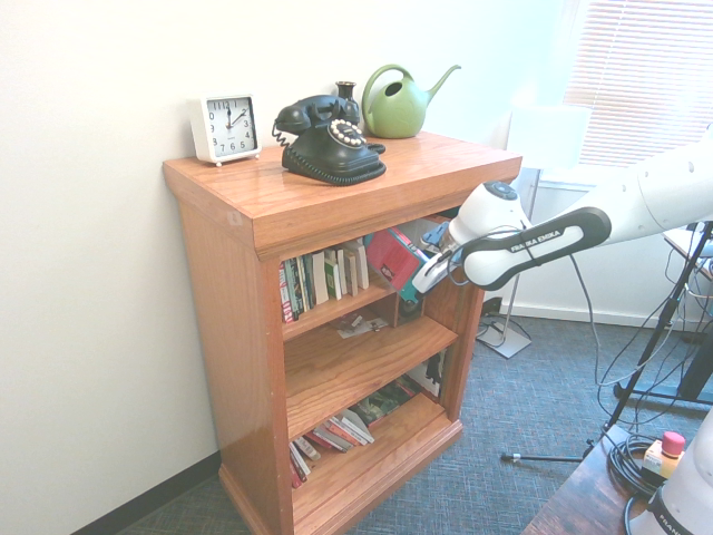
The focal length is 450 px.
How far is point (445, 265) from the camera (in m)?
0.920
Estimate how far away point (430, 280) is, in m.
0.917
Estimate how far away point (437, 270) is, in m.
0.908
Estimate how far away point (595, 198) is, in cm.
67.0
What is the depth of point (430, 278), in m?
0.915
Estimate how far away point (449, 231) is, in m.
0.913
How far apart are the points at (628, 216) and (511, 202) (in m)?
0.210
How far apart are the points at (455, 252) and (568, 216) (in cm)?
27.0
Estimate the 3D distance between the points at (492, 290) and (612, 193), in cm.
24.4
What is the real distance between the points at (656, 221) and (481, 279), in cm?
26.8
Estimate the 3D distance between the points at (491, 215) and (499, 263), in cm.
11.9
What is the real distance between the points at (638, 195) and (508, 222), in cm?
23.4
